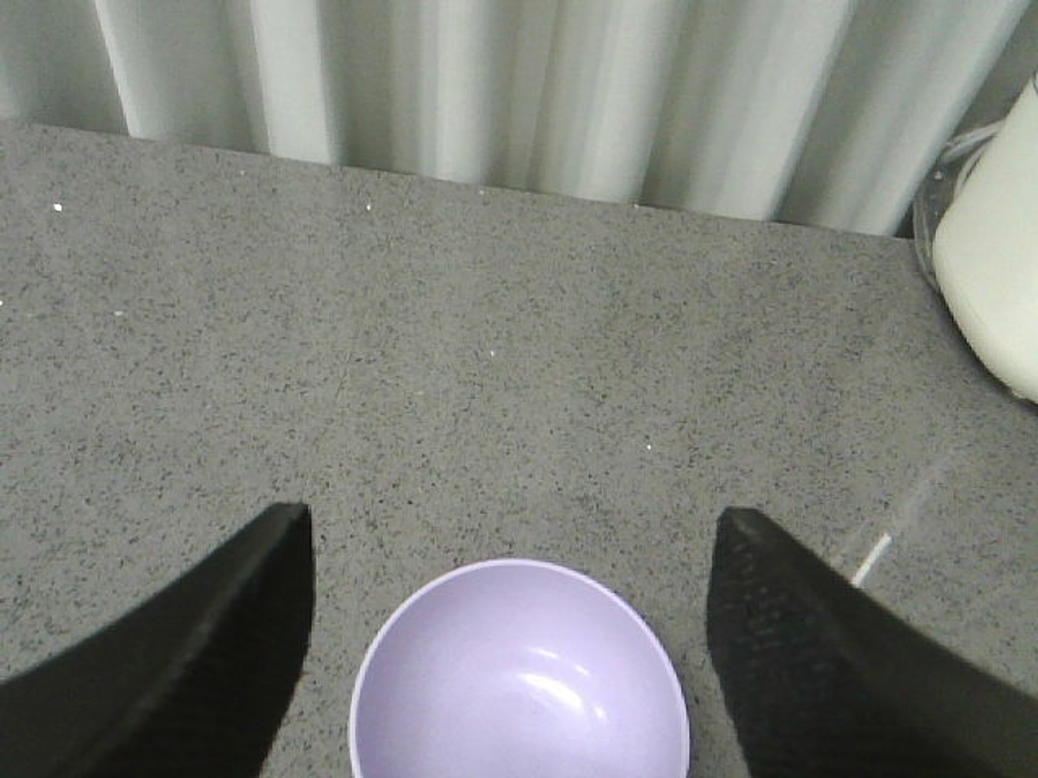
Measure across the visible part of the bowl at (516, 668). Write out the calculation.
Physical size ≈ 12.6 cm
Opposite edges: (360, 668), (672, 668)
Size in the image = 672 − 360 = 312 px
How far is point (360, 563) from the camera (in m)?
0.42
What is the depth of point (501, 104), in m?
0.64
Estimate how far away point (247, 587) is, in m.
0.09
